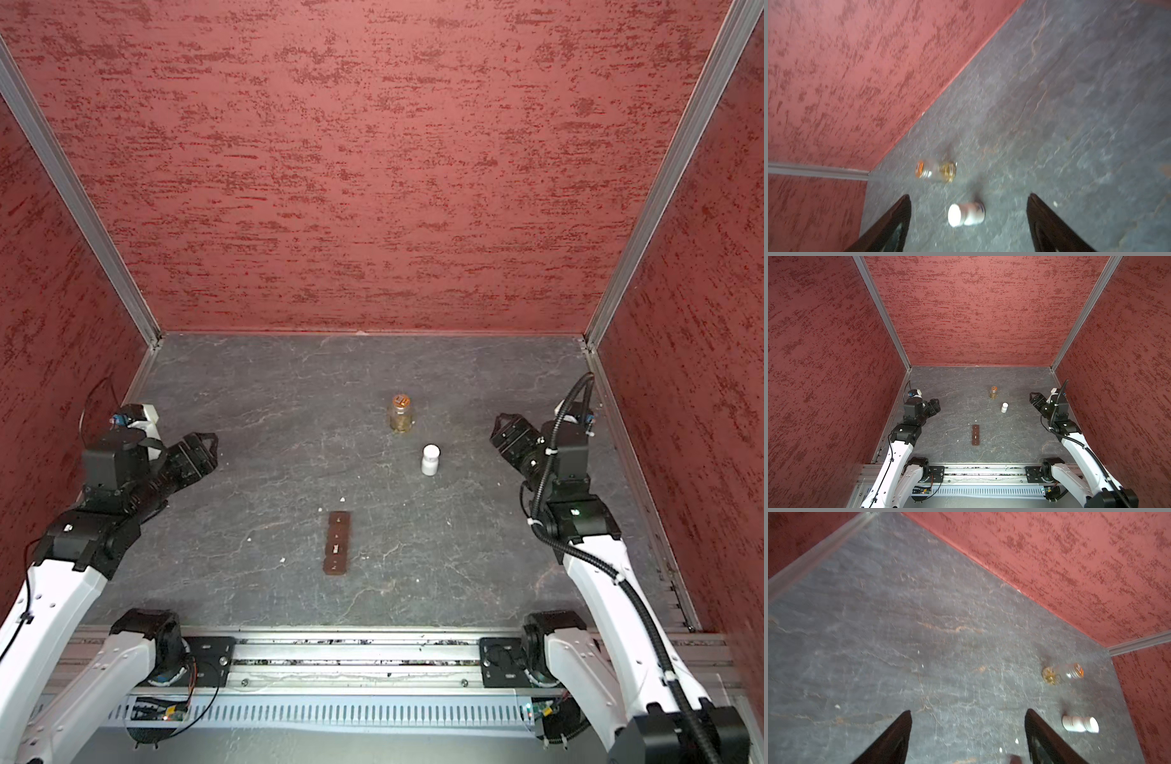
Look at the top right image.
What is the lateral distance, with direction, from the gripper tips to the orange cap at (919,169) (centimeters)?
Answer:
10.4 left
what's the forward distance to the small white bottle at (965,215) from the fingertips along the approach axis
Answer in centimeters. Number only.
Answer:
9.1
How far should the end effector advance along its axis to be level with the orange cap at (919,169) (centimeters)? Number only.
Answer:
18.1
